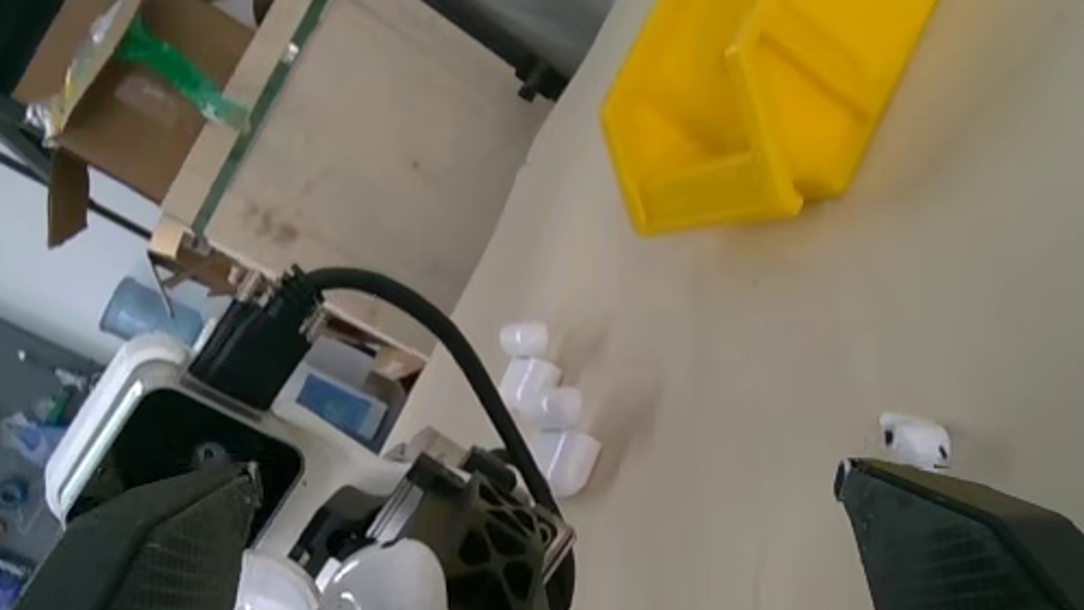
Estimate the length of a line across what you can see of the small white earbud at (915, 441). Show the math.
Real size ≈ 2.0 cm
Edges: (883, 432), (950, 452)
Size in the image = √((950 − 883)² + (452 − 432)²) = 70 px
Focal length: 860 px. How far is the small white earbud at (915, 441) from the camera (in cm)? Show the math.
Depth = focal length × real size ÷ size in the image = 860 × 2.0 ÷ 70 = 24.6 cm
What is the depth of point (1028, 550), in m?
0.07
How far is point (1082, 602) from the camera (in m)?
0.06
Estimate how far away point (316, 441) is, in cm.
20.9
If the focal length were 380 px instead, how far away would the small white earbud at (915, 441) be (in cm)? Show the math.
Depth = focal length × real size ÷ size in the image = 380 × 2.0 ÷ 70 = 10.9 cm
